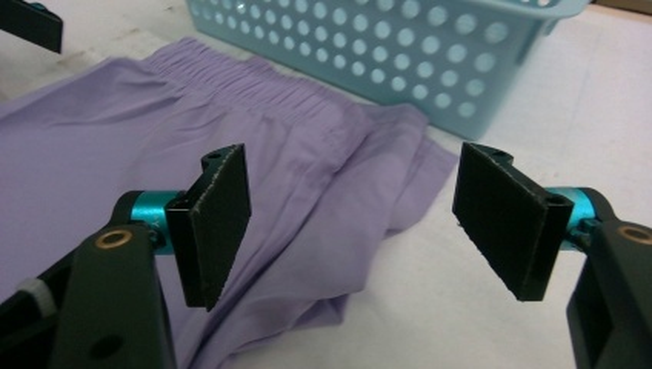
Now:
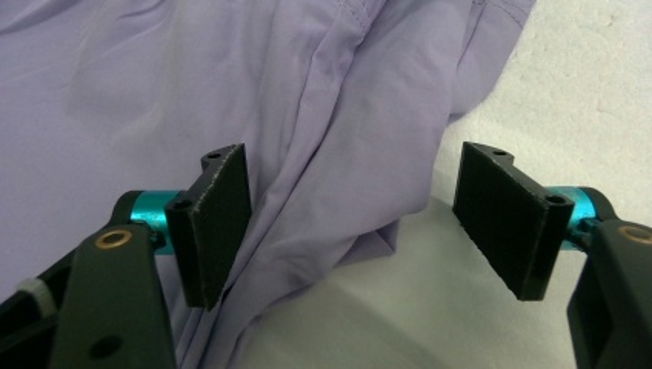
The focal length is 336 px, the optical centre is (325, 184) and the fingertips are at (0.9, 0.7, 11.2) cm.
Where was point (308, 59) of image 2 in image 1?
[299, 175]
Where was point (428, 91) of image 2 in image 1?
[374, 212]
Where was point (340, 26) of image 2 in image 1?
[324, 159]
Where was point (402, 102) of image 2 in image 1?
[356, 217]
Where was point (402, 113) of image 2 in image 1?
[355, 224]
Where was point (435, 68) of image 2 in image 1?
[382, 198]
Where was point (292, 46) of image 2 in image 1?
[290, 165]
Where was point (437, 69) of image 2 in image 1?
[382, 199]
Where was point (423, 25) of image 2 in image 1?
[378, 168]
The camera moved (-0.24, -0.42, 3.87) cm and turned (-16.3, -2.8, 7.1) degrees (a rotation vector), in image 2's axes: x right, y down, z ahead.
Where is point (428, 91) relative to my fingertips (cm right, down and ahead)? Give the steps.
In image 1: (374, 212)
Lens distortion: small
Corrected for the turn = (374, 212) rotated by (16.3, 2.8, -7.1) degrees = (389, 108)
Shift in x = 389 − 428 = -39 px
Pixels from centre = 389 − 325 = 64 px
Depth = (focal length × move right − pixels from centre × move ahead) / shift = (336 × (-0.24) − 64 × 3.87) / (-39) = (-80.64 − 247.68) / (-39) = -328.32 / (-39) = 8.4 cm
Right of the camera = (x − centre x) × depth / focal length = (428 − 325) × 8.4 / 336 = 2.6 cm
Down from the camera = (y − centre y) × depth / focal length = (91 − 184) × 8.4 / 336 = -2.3 cm
Offset = (right, down, depth) − fingertips = (2.6, -2.3, 8.4) − (0.9, 0.7, 11.2) = (1.7, -3.0, -2.8) cm
Between the fingers? no
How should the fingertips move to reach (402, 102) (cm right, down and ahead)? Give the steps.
In image 1: (356, 217)
Lens distortion: small
Corrected for the turn = (356, 217) rotated by (16.3, 2.8, -7.1) degrees = (371, 115)
Shift in x = 371 − 402 = -31 px
Pixels from centre = 371 − 325 = 46 px
Depth = (focal length × move right − pixels from centre × move ahead) / shift = (336 × (-0.24) − 46 × 3.87) / (-31) = (-80.64 − 178.02) / (-31) = -258.66 / (-31) = 8.3 cm
Right of the camera = (x − centre x) × depth / focal length = (402 − 325) × 8.3 / 336 = 1.9 cm
Down from the camera = (y − centre y) × depth / focal length = (102 − 184) × 8.3 / 336 = -2.0 cm
Offset = (right, down, depth) − fingertips = (1.9, -2.0, 8.3) − (0.9, 0.7, 11.2) = (1.0, -2.7, -2.9) cm
Between the fingers? no
